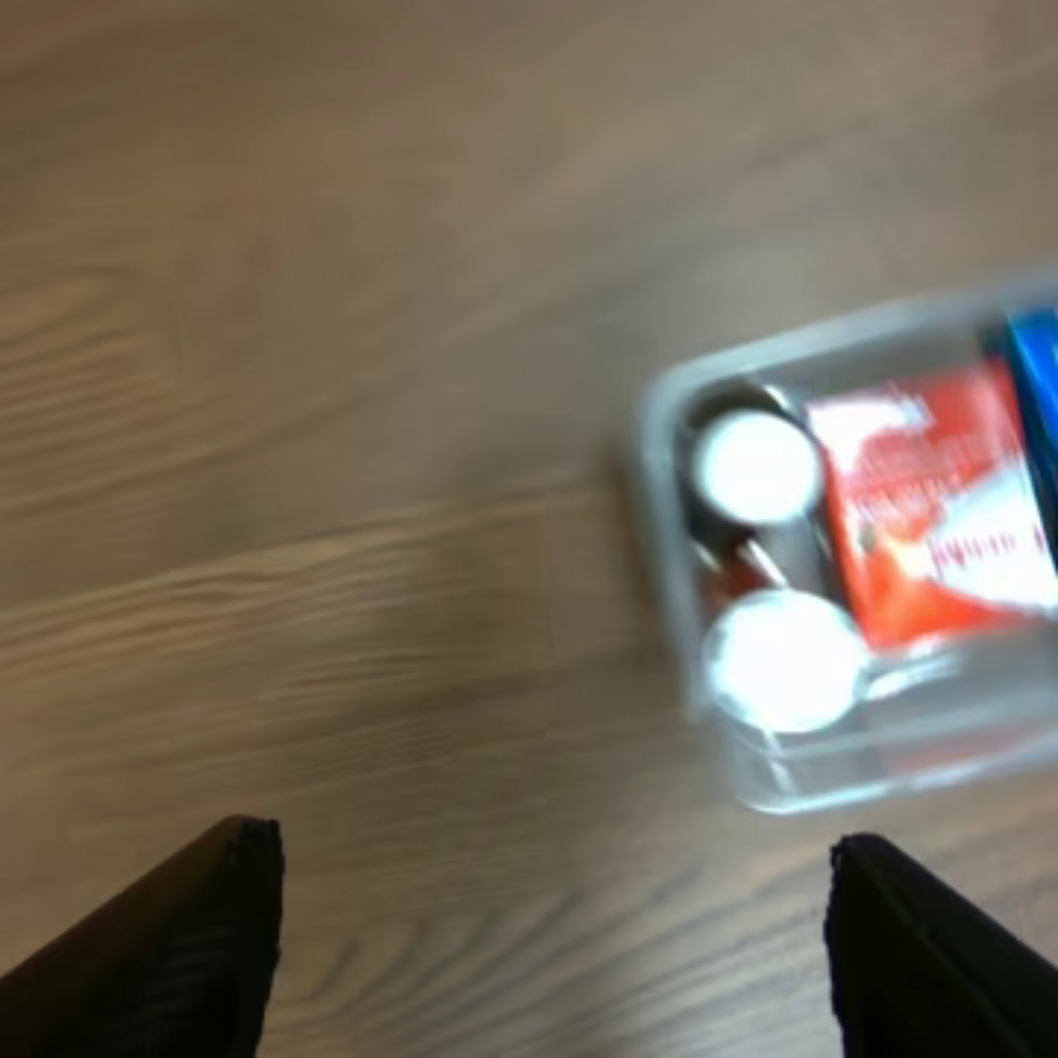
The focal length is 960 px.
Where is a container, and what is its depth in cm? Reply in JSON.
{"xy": [1021, 695], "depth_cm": 36.2}
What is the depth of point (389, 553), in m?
0.375
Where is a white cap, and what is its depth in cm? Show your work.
Location: (759, 456)
Opposite edges: (692, 468), (821, 468)
Size in the image = 821 − 692 = 129 px
Real size ≈ 3.3 cm
Distance from the camera = focal length × real size / size in the image = 960 × 3.3 / 129 = 24.6 cm
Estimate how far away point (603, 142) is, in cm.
35.9
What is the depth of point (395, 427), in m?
0.371
